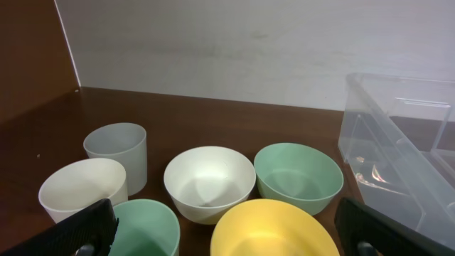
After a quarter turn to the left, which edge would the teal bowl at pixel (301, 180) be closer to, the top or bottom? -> top
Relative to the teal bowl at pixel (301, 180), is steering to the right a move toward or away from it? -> toward
